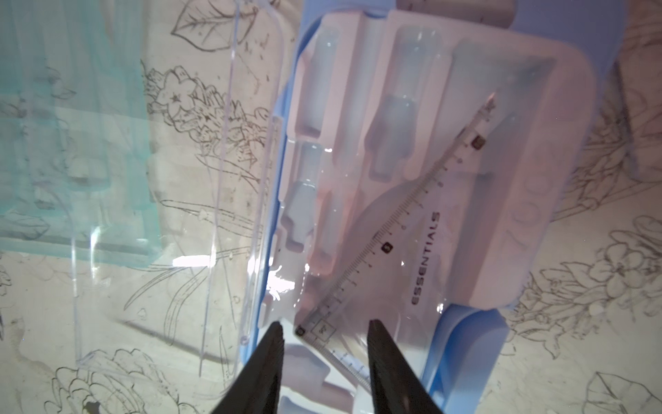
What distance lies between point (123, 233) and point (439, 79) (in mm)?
175

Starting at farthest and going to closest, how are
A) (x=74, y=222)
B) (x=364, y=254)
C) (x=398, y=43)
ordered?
(x=74, y=222) > (x=364, y=254) > (x=398, y=43)

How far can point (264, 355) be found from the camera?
75 mm

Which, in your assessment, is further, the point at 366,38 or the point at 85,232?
the point at 85,232

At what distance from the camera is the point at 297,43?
0.332ft

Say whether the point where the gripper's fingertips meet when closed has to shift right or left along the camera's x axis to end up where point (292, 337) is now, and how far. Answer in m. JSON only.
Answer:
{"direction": "left", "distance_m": 0.018}

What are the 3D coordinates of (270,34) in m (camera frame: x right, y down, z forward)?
(-0.024, -0.068, 0.101)

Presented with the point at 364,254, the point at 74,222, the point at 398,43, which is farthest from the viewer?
the point at 74,222

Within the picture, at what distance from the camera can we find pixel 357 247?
11.2 cm

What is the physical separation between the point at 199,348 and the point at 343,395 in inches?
3.48

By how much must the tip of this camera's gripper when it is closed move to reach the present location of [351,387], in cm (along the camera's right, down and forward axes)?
(1.3, 3.4, 1.9)

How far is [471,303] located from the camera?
0.094m

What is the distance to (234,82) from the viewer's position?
10.7cm

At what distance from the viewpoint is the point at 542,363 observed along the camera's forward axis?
0.110 meters

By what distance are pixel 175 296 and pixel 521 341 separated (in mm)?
181

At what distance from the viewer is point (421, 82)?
0.094m

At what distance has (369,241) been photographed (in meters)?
0.111

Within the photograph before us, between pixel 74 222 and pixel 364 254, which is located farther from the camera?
pixel 74 222

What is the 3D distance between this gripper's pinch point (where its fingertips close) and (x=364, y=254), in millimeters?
37

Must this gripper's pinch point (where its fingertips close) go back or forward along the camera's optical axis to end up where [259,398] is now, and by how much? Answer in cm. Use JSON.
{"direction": "back", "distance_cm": 3.2}

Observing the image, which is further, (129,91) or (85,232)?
(85,232)

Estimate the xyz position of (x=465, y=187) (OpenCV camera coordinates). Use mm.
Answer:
(61, -6, 102)

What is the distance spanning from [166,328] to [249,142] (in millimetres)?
118

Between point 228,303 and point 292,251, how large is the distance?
4.9 centimetres

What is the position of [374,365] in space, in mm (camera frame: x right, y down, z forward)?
(18, 54, 84)

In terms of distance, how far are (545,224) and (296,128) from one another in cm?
10.9

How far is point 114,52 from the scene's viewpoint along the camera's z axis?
112 millimetres
